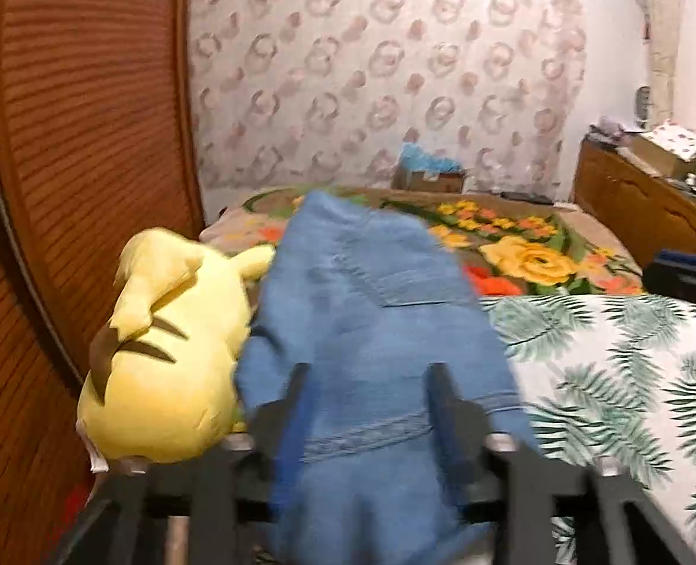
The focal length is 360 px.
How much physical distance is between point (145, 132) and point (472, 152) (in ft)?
5.181

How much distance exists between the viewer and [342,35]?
144.8 cm

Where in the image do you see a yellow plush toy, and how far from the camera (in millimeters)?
[162, 361], 369 millimeters

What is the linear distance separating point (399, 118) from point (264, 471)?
184.2 centimetres

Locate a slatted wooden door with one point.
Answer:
(54, 124)

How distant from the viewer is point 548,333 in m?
0.331

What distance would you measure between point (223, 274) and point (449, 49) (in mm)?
1620

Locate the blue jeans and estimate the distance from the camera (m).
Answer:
(374, 302), 0.243 m

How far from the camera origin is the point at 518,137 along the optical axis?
168.5 cm

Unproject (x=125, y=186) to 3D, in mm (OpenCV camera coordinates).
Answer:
(-461, -197, 631)

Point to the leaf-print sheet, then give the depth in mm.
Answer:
(616, 361), 297 mm

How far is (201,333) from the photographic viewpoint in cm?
44.3

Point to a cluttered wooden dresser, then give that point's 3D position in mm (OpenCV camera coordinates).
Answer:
(656, 208), at (1384, -344, 1180)

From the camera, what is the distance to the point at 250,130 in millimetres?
1699

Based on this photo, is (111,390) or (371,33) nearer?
(111,390)

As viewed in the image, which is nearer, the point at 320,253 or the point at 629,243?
the point at 320,253

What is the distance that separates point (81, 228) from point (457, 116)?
67.41 inches

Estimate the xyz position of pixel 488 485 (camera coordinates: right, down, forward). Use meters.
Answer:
(0.029, 0.043, 0.064)

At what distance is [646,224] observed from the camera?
4.118 ft

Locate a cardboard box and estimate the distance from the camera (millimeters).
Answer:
[428, 175], 1664 millimeters

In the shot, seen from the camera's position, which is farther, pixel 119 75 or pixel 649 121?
pixel 649 121

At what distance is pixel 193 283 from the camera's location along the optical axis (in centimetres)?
48.4

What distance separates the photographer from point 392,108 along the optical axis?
165.4cm
